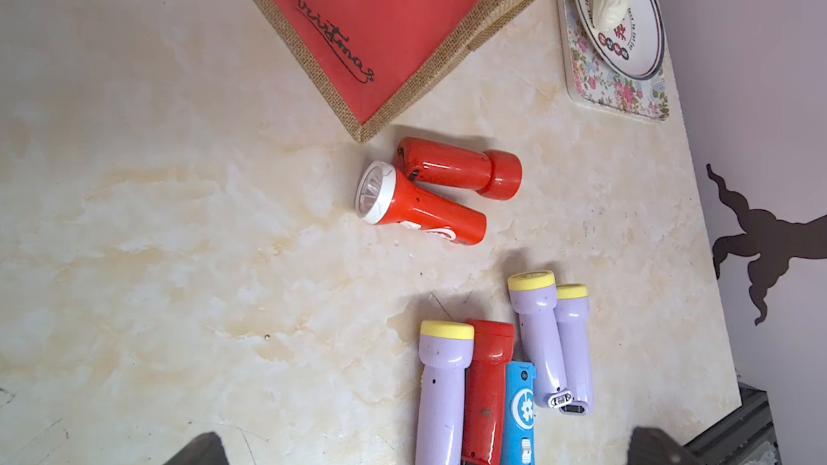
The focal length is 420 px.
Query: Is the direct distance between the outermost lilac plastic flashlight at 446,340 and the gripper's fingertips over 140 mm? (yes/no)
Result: Yes.
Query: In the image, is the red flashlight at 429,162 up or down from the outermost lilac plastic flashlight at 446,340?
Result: up
